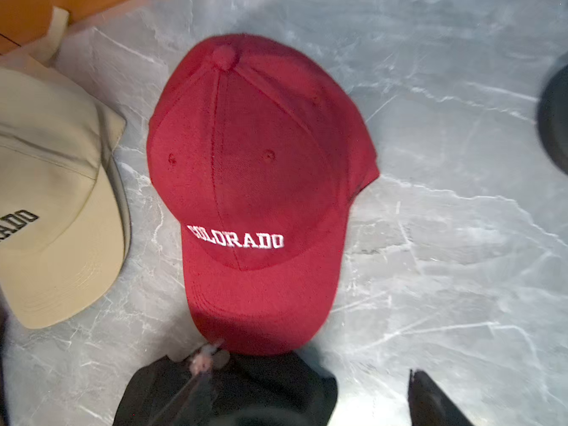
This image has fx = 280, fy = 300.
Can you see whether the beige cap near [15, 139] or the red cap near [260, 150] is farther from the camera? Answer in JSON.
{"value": "beige cap"}
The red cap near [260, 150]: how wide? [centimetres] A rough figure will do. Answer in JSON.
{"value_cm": 17}
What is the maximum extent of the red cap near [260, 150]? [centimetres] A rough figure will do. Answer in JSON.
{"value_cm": 24}
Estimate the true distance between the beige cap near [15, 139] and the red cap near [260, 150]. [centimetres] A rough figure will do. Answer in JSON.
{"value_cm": 25}
